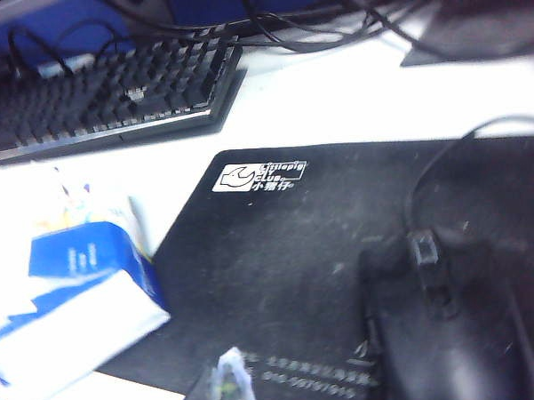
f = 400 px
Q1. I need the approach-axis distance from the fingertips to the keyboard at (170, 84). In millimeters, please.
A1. 341 millimetres

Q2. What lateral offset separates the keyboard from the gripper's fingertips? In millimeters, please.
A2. 81 millimetres left

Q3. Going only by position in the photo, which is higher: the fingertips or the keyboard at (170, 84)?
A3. the keyboard at (170, 84)

